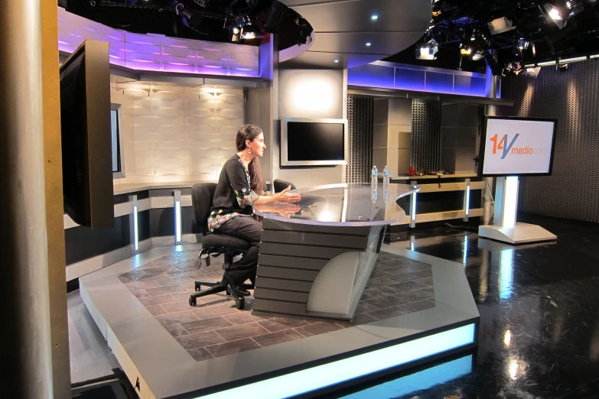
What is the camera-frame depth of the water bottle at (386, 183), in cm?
479.7
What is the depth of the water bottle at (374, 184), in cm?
477.0
